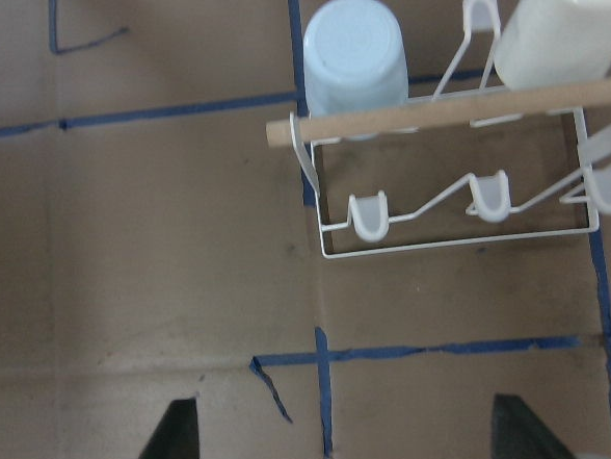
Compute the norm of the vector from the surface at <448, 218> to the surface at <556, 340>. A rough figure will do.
14 cm.
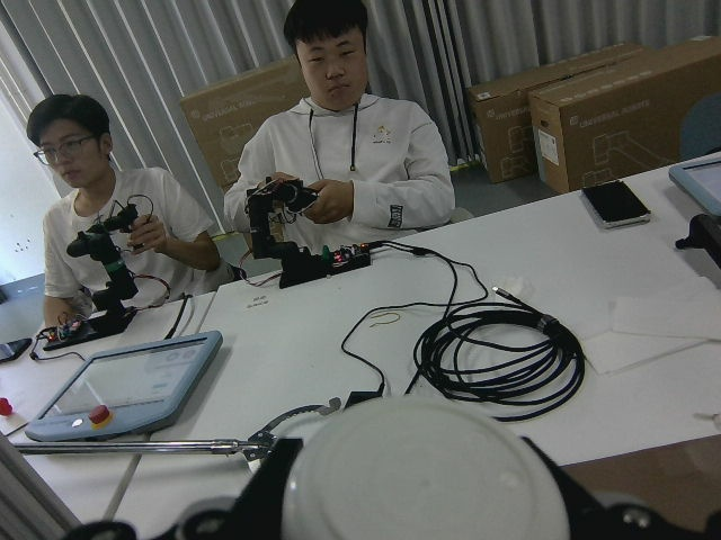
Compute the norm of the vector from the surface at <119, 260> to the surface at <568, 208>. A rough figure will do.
93 cm.
